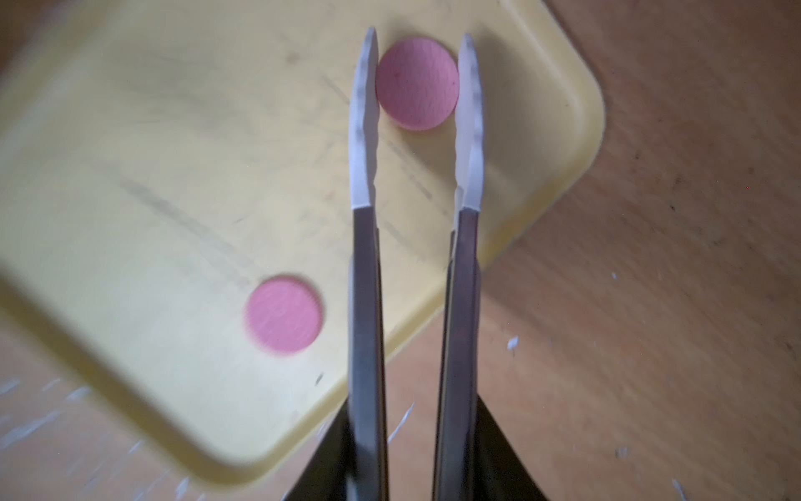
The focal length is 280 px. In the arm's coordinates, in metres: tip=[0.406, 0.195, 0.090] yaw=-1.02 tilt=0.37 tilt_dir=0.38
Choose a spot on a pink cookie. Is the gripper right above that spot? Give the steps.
Pink cookie: at (415, 74)
Going straight down, the gripper lands at: (398, 326)
Error right in the picture ≈ 0.008 m
Error up in the picture ≈ 0.129 m
Picture right, in the arm's axes = (cos(yaw), sin(yaw)) = (cos(-1.02), sin(-1.02)) = (0.523, -0.852)
Picture up, in the arm's axes = (-sin(yaw), cos(yaw)) = (0.852, 0.523)
Move = error right * picture right + error up * picture up = 0.008 * (0.523, -0.852) + 0.129 * (0.852, 0.523) = (0.114, 0.061) m
New position = tip + move = (0.406, 0.195) + (0.114, 0.061) = (0.520, 0.256) m
Length of the move = sqrt(0.114^2 + 0.061^2) = 0.129 m
Lined up (within 0.02 m)? 0.129 >= 0.02, so no
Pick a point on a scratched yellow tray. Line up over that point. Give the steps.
Scratched yellow tray: at (173, 108)
Going straight down, the gripper lands at: (398, 326)
Error right in the picture ≈ -0.121 m
Error up in the picture ≈ 0.113 m
Picture right, in the arm's axes = (cos(yaw), sin(yaw)) = (cos(-1.02), sin(-1.02)) = (0.523, -0.852)
Picture up, in the arm's axes = (-sin(yaw), cos(yaw)) = (0.852, 0.523)
Move = error right * picture right + error up * picture up = -0.121 * (0.523, -0.852) + 0.113 * (0.852, 0.523) = (0.033, 0.162) m
New position = tip + move = (0.406, 0.195) + (0.033, 0.162) = (0.439, 0.357) m
Length of the move = sqrt(0.033^2 + 0.162^2) = 0.165 m
Lined up to begin with (within 0.02 m)? 0.165 >= 0.02, so no
